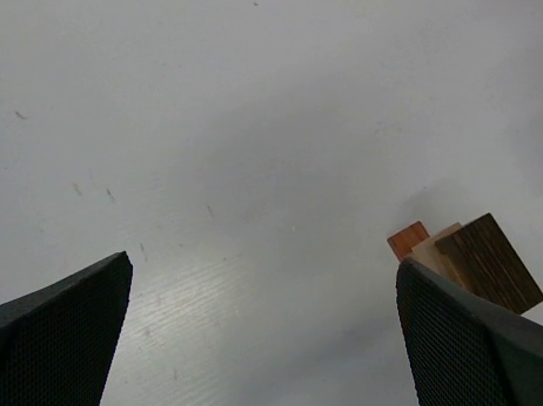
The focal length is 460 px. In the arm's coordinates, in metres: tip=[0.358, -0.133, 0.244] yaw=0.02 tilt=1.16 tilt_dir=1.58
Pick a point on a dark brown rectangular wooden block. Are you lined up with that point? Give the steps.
Dark brown rectangular wooden block: pixel (485, 259)
Spot straight below the gripper: (263, 307)
Offset right in the image ≈ 0.131 m
Offset up in the image ≈ 0.022 m
Image right, in the arm's axes = (cos(yaw), sin(yaw)) = (cos(0.02), sin(0.02)) = (1.000, 0.020)
Image up, in the arm's axes = (-sin(yaw), cos(yaw)) = (-0.020, 1.000)
Move = offset right * image right + offset up * image up = 0.131 * (1.000, 0.020) + 0.022 * (-0.020, 1.000) = (0.131, 0.025) m
New position = tip + move = (0.358, -0.133) + (0.131, 0.025) = (0.489, -0.108) m
Distance to move = sqrt(0.131^2 + 0.025^2) = 0.133 m
Lined up (within 0.02 m)? 0.133 >= 0.02, so no
